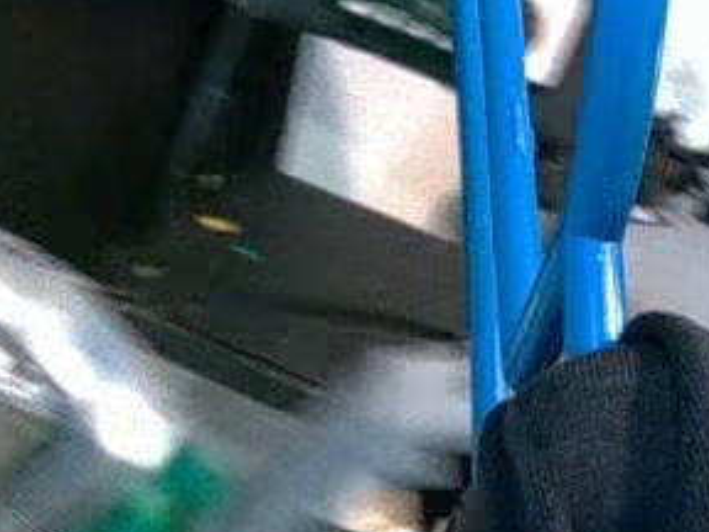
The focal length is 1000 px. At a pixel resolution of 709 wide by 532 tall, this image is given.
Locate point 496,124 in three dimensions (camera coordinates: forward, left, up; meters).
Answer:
(0.156, -0.022, 0.022)

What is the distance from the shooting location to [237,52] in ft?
3.52

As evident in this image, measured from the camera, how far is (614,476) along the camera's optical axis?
0.246ft

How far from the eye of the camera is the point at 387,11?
0.96 meters

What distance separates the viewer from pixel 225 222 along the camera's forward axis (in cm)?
98.1

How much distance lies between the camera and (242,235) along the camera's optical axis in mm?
970

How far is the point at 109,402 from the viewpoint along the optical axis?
254mm

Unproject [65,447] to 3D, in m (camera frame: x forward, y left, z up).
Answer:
(0.249, 0.070, -0.045)

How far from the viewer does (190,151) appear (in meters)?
1.09

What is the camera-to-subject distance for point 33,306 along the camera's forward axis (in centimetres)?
25.3

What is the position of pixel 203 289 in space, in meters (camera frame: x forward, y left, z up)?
(0.892, 0.130, -0.022)

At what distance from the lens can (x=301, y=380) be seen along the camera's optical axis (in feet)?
2.72

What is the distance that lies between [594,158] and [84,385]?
0.19 m
